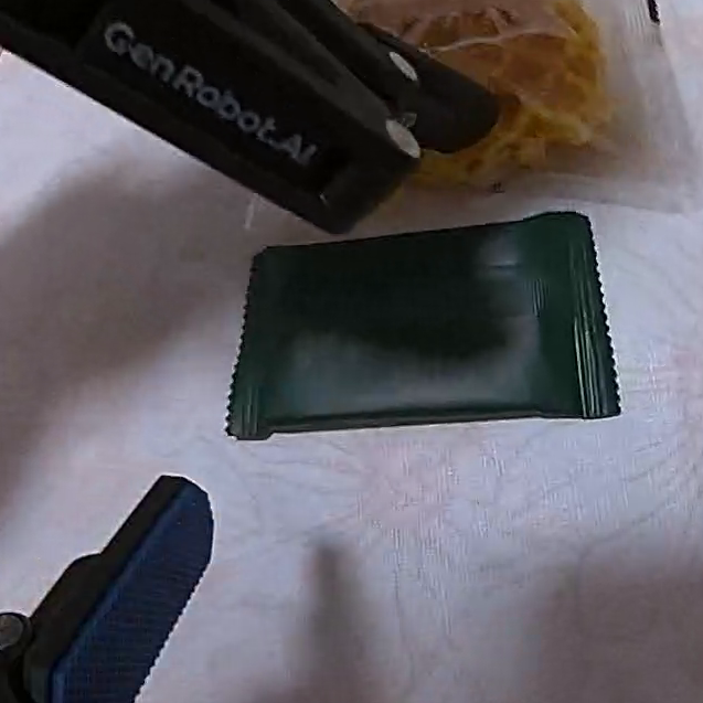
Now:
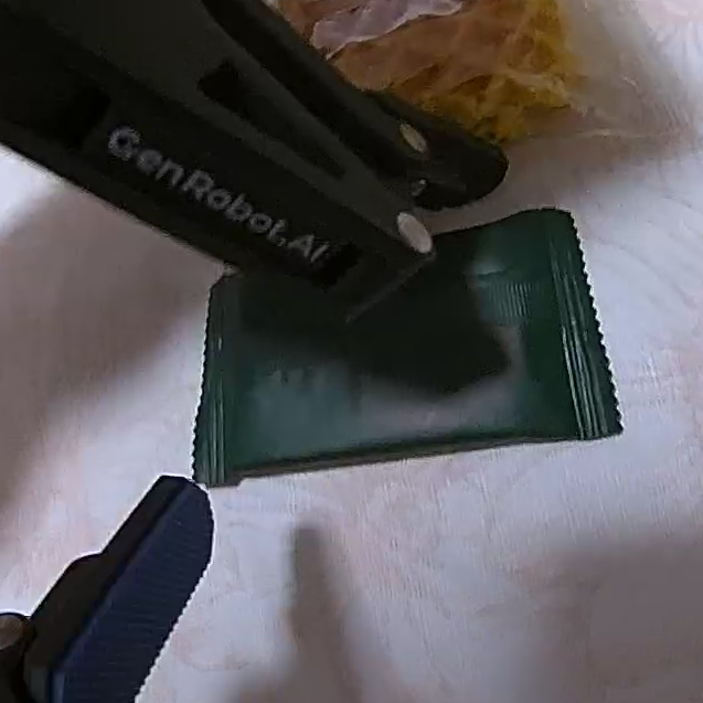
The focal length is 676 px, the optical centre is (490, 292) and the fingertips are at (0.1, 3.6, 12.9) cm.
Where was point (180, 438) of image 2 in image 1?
[216, 394]
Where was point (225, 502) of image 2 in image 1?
[254, 453]
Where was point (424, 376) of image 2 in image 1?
[445, 353]
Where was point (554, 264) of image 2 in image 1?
[571, 262]
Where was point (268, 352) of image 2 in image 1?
[305, 324]
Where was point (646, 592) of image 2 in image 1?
[633, 560]
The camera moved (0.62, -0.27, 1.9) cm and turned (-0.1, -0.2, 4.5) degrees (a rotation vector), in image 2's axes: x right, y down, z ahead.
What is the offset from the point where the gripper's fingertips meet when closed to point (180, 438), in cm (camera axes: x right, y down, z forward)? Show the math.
In image 1: (216, 394)
Lens distortion: too large to triangulate
Depth by eye: about 15.2 cm
Right of the camera: about -7.7 cm
Down from the camera: about 3.6 cm
Offset = (right, down, depth) - fingertips = (-7.7, 3.6, 15.2) - (0.1, 3.6, 12.9) = (-7.8, 0.0, 2.3) cm
Would closing now pinch that exact spot? no
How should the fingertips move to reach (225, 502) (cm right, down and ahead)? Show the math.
In image 1: (254, 453)
Lens distortion: too large to triangulate
Depth by eye: about 14.3 cm
Right of the camera: about -6.1 cm
Down from the camera: about 4.9 cm
Offset = (right, down, depth) - fingertips = (-6.1, 4.9, 14.3) - (0.1, 3.6, 12.9) = (-6.2, 1.3, 1.4) cm
Would closing now pinch that exact spot? no
